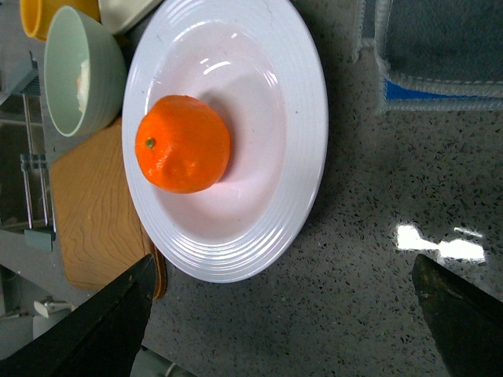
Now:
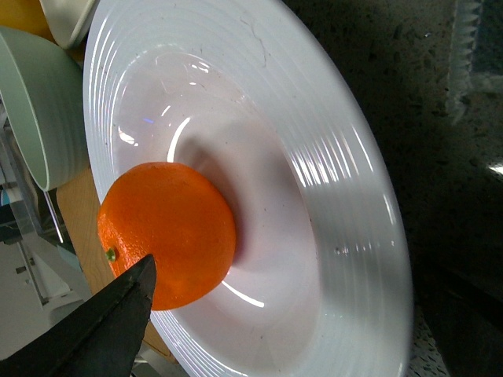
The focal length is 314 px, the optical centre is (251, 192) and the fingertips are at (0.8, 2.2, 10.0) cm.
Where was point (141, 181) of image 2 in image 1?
[177, 100]
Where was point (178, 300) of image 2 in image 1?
[188, 180]
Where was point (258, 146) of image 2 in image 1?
[256, 89]
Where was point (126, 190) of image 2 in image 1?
[168, 102]
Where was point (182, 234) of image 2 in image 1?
[200, 131]
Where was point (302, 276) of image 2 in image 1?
[272, 168]
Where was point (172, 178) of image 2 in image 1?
[196, 103]
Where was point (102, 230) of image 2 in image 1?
[146, 126]
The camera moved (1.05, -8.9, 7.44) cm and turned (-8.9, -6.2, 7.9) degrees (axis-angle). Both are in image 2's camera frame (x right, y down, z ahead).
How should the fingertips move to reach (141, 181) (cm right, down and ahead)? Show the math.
Same point in image 1: (177, 100)
Lens distortion: small
Corrected for the turn = (177, 100) rotated by (8.9, 6.2, -7.9) degrees = (193, 56)
Disparity in y = 56 − 181 = -125 px
Pixels from centre = 56 − 192 = -136 px
Depth = (focal length × move down − pixels from centre × move ahead) / disparity = (314 × (-8.9) − (-136) × 7.44) / (-125) = (-2794.6 − (-1011.84)) / (-125) = -1782.76 / (-125) = 14.3 cm
Right of the camera = (x − centre x) × depth / focal length = (141 − 251) × 14.3 / 314 = -5.0 cm
Down from the camera = (y − centre y) × depth / focal length = (181 − 192) × 14.3 / 314 = -0.5 cm
Offset = (right, down, depth) − fingertips = (-5.0, -0.5, 14.3) − (0.8, 2.2, 10.0) = (-5.8, -2.7, 4.3) cm
If I closed now, would that point be between the fingertips? no
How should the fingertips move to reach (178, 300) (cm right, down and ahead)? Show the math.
Same point in image 1: (188, 180)
Lens distortion: small
Corrected for the turn = (188, 180) rotated by (8.9, 6.2, -7.9) degrees = (218, 138)
Disparity in y = 138 − 300 = -162 px
Pixels from centre = 138 − 192 = -54 px
Depth = (focal length × move down − pixels from centre × move ahead) / disparity = (314 × (-8.9) − (-54) × 7.44) / (-162) = (-2794.6 − (-401.76)) / (-162) = -2392.84 / (-162) = 14.8 cm
Right of the camera = (x − centre x) × depth / focal length = (178 − 251) × 14.8 / 314 = -3.4 cm
Down from the camera = (y − centre y) × depth / focal length = (300 − 192) × 14.8 / 314 = 5.1 cm
Offset = (right, down, depth) − fingertips = (-3.4, 5.1, 14.8) − (0.8, 2.2, 10.0) = (-4.2, 2.9, 4.8) cm
If I closed now, would that point be between the fingertips? no
